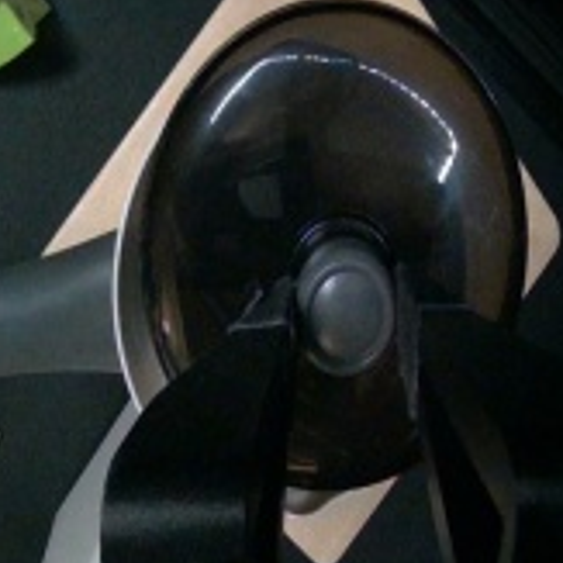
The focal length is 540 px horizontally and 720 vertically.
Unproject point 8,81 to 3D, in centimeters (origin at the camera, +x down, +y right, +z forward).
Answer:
(-8.8, -15.9, 31.9)

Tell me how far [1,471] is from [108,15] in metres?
0.222

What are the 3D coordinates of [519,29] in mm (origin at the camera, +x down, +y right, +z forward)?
(-127, 160, 348)

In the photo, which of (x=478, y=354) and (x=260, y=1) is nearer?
(x=478, y=354)

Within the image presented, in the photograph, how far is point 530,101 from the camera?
37.7 cm

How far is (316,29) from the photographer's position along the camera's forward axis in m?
0.135

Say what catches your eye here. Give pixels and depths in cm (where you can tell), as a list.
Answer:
- pot lid (333, 246)
- pan (12, 336): 18.6 cm

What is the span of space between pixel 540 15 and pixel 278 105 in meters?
0.282

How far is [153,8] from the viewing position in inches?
12.77

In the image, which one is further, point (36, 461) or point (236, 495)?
point (36, 461)

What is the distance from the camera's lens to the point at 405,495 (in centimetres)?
41.7

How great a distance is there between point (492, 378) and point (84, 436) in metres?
0.319

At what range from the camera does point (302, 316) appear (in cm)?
13.0

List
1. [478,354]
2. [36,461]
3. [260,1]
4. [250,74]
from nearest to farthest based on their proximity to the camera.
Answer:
[478,354]
[250,74]
[260,1]
[36,461]

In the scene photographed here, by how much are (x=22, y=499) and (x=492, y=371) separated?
346 mm

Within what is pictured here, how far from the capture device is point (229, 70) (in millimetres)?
136

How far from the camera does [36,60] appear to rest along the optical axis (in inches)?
12.59

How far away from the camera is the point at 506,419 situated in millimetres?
79
